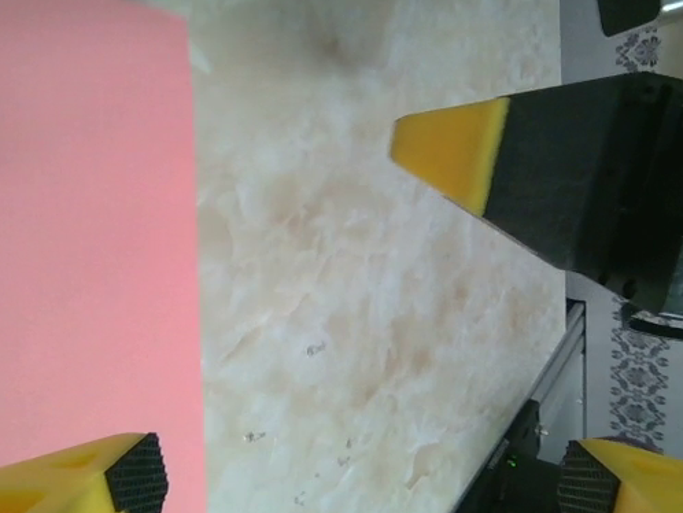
The range from the camera to pixel (664, 382) is 0.69 meters.
Looking through the camera, pixel (580, 457) is about 0.09 meters away.
The estimated depth of pixel (55, 285) from the camera is 0.18 meters.
Of pixel (147, 328) and pixel (469, 74), the shallower in depth is pixel (147, 328).
The camera sees pixel (349, 510) at a depth of 0.32 meters.
The distance between the camera and pixel (66, 15) comes out to 0.17 meters.
As the crow flies, pixel (469, 74) to pixel (147, 328) is 0.30 meters.
